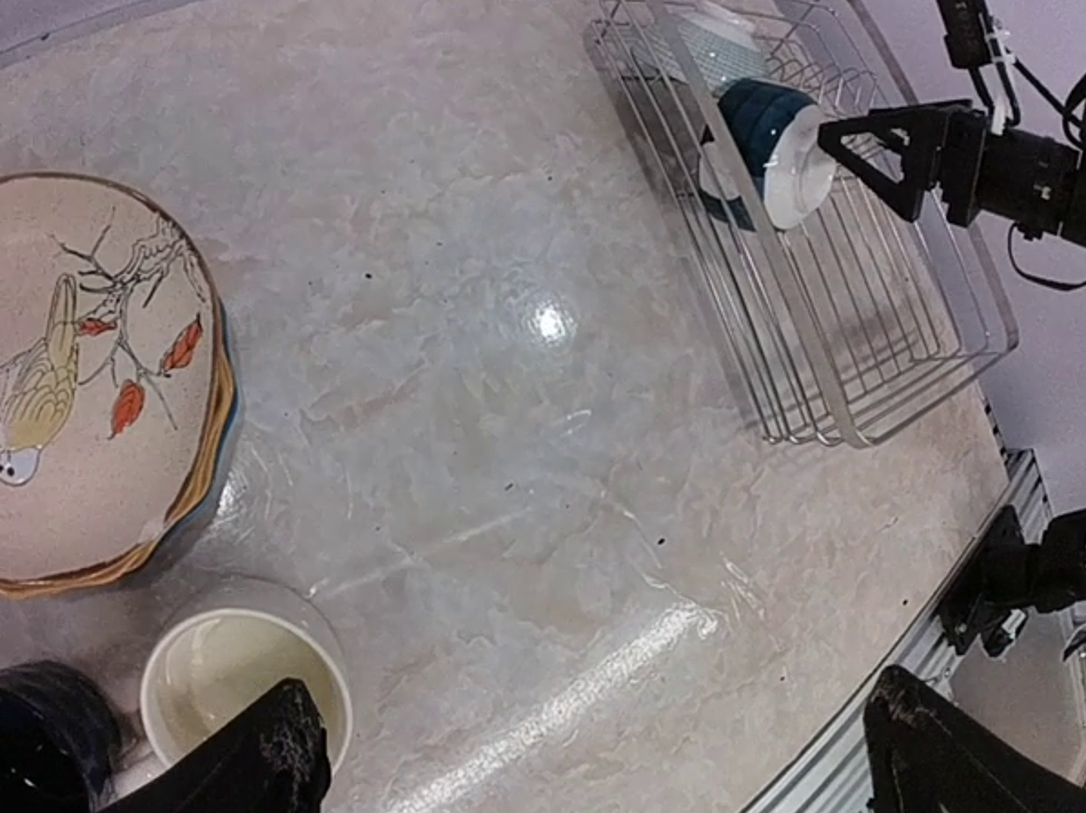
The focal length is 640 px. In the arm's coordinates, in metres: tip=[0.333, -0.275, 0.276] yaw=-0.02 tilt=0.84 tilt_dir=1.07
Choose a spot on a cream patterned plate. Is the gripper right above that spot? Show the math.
Cream patterned plate: at (111, 334)
Going straight down, the gripper lands at: (365, 611)
Gap right in the image ≈ -0.141 m
Gap up in the image ≈ 0.123 m
Image right, in the arm's axes = (cos(yaw), sin(yaw)) = (cos(-0.02), sin(-0.02)) = (1.000, -0.020)
Image up, in the arm's axes = (-sin(yaw), cos(yaw)) = (0.020, 1.000)
Move = gap right × image right + gap up × image up = -0.141 × (1.000, -0.020) + 0.123 × (0.020, 1.000) = (-0.139, 0.126) m
Goal = tip + move = (0.333, -0.275) + (-0.139, 0.126) = (0.194, -0.149) m
Distance to move = √((-0.139)² + 0.126²) = 0.188 m
Lined up (within 0.02 m)? 0.188 ≥ 0.02, so no
